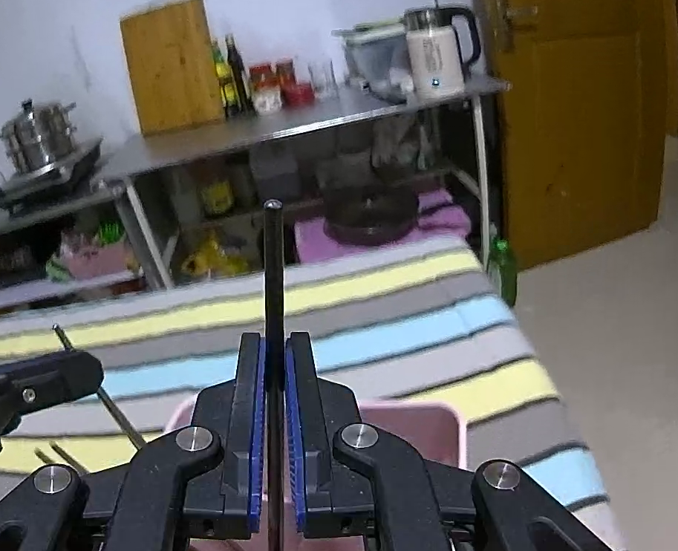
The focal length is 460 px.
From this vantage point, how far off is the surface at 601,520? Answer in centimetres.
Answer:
24 centimetres
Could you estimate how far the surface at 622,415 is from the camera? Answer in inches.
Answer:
41 inches
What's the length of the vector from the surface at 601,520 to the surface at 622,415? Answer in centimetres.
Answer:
102 centimetres
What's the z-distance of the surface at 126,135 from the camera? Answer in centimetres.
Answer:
148 centimetres
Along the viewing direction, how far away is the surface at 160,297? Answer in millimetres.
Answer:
593 millimetres
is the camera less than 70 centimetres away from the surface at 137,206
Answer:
nope
